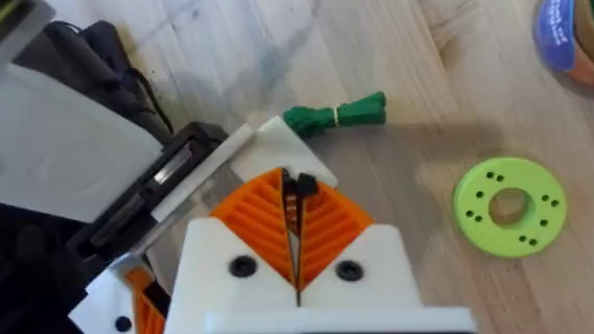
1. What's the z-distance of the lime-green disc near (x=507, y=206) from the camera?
Around 35.3 centimetres.
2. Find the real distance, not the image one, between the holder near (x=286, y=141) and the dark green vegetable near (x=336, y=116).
Around 14.6 centimetres.
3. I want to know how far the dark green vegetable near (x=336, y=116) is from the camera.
Around 34.7 centimetres.
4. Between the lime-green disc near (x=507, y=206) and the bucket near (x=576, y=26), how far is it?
Around 16.0 centimetres.
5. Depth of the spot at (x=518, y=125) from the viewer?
Around 34.6 centimetres.
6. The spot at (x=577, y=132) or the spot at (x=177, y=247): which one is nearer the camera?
The spot at (x=577, y=132).
